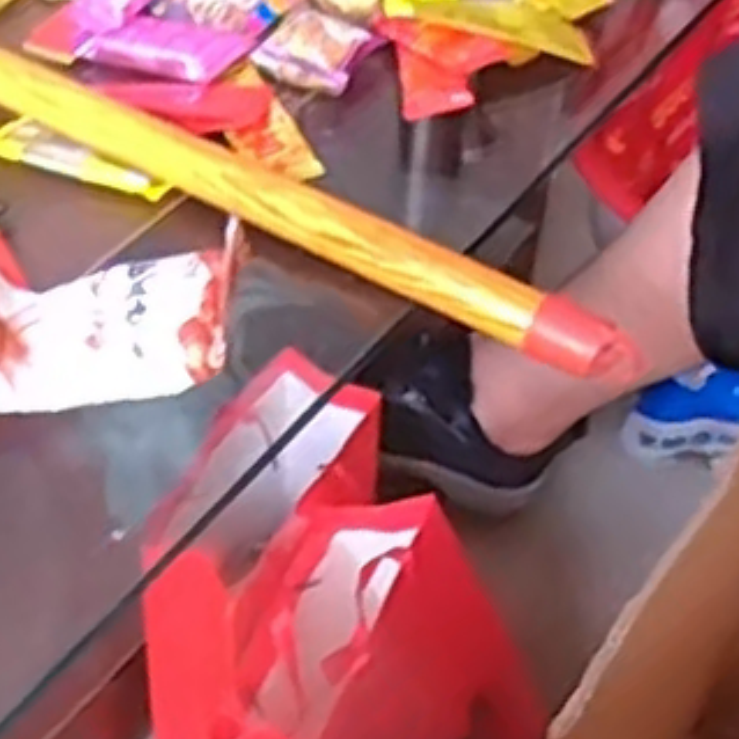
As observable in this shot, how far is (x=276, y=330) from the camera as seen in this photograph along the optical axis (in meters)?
1.027

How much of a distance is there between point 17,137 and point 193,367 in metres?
0.199

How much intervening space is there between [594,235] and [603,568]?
27.8 centimetres

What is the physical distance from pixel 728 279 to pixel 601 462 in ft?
1.177

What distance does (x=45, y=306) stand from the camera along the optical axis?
0.554 metres

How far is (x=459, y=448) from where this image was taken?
98.8 centimetres

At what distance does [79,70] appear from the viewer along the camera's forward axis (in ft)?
2.280

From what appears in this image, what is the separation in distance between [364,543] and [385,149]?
254 millimetres

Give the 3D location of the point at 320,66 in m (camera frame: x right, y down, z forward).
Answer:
(-0.025, -0.152, 0.678)

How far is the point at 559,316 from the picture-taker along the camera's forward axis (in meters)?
0.549

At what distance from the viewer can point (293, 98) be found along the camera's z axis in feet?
2.261

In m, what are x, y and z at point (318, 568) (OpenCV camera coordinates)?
(-0.032, 0.126, 0.828)

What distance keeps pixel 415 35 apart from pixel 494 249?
490 millimetres

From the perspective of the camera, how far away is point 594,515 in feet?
3.655

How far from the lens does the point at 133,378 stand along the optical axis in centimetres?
51.0

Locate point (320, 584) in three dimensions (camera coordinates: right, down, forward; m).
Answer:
(-0.031, 0.135, 0.820)

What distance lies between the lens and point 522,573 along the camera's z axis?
42.30 inches

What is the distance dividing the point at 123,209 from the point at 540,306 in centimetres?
20.7
